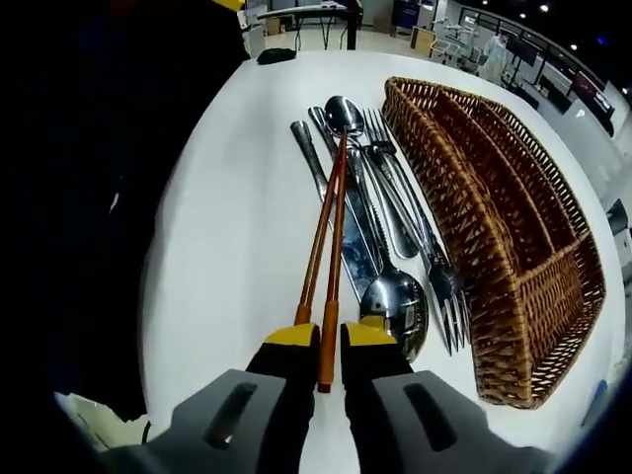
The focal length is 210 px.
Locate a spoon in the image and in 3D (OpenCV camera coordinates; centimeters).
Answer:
(395,297), at (4.3, 4.2, 12.2)

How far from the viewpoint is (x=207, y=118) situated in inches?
9.79

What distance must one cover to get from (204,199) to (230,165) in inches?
1.84

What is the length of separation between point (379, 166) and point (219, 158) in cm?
17.1

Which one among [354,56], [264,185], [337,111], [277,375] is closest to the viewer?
[277,375]

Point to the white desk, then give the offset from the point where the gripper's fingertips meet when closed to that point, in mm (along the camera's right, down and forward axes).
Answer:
[237,198], offset (-91, -84, 44)

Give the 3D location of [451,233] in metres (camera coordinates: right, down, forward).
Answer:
(0.094, 0.002, 0.138)

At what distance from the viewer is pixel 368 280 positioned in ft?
0.448

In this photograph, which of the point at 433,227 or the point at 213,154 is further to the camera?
the point at 213,154

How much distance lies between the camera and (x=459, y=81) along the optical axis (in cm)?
37.0

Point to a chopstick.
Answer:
(331, 286)

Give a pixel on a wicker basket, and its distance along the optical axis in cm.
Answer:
(504, 228), 14.8 cm

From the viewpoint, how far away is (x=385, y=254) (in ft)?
0.479

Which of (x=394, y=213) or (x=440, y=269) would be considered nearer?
(x=440, y=269)

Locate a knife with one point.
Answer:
(346, 237)

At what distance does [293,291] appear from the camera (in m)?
0.134

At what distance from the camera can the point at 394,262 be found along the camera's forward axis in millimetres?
143

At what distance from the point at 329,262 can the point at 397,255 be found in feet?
0.163

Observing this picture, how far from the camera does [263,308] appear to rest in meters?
0.128

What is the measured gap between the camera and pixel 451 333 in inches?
4.52

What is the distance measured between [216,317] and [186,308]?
0.097 ft

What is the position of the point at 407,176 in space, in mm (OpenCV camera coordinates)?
(76, -52, 183)
